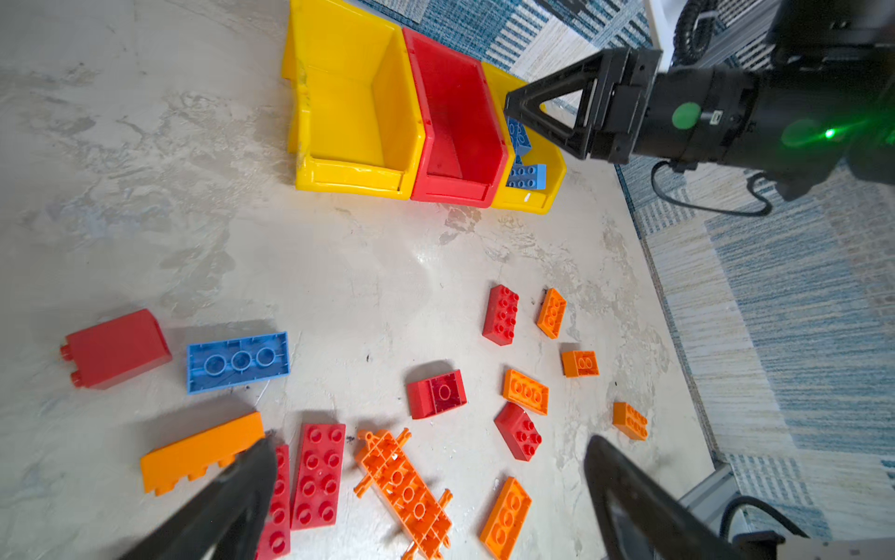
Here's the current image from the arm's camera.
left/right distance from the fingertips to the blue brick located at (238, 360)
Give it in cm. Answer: Left by 14.4 cm.
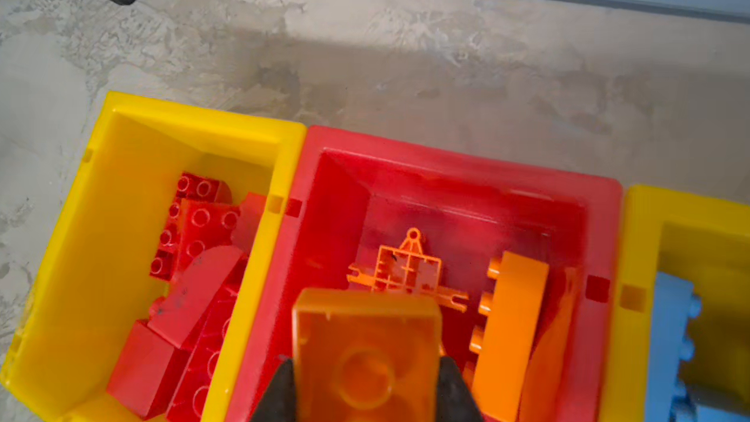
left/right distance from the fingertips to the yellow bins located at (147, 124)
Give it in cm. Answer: Left by 12.1 cm.
